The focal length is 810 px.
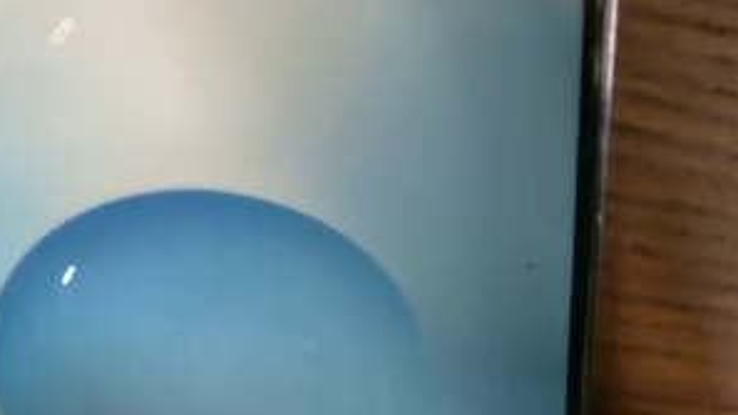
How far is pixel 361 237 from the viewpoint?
0.221 feet

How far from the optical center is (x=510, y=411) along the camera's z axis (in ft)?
0.254

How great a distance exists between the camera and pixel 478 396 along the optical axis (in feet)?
0.249

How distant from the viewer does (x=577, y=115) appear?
6.6 cm

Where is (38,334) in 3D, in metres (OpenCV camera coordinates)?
(-0.029, 0.011, 0.070)

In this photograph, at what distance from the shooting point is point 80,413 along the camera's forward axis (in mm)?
74

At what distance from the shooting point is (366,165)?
0.065 m

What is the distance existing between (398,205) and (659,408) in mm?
43

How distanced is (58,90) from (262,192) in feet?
0.057

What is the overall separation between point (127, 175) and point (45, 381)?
0.023 metres

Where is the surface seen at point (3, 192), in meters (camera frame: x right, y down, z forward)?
(-0.029, -0.001, 0.064)

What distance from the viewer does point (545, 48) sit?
0.206 feet

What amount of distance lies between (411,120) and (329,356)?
0.023m

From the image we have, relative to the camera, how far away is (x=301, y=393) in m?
0.074

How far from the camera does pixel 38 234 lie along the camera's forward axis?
6.6cm

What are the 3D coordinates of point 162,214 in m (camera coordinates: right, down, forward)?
(-0.017, 0.001, 0.066)

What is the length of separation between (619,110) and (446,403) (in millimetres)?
31

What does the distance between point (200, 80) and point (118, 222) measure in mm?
14
